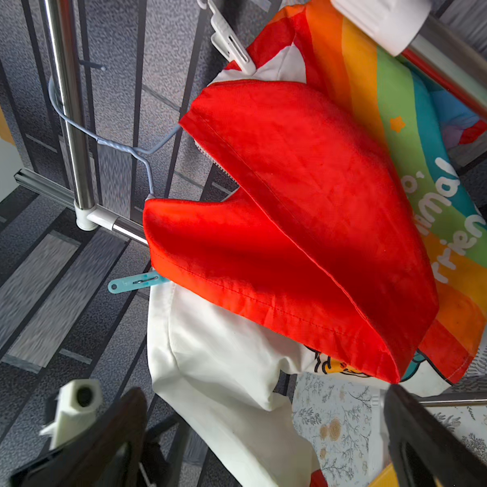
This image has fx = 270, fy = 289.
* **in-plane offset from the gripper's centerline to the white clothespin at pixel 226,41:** left by 4.0 centimeters, up by 14.0 centimeters
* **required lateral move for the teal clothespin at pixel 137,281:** left
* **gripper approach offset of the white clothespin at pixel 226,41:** 28.8 centimeters
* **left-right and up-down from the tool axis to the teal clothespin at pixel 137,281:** left by 12.9 centimeters, down by 6.7 centimeters
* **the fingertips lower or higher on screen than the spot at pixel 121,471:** higher
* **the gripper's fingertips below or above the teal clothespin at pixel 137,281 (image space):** below
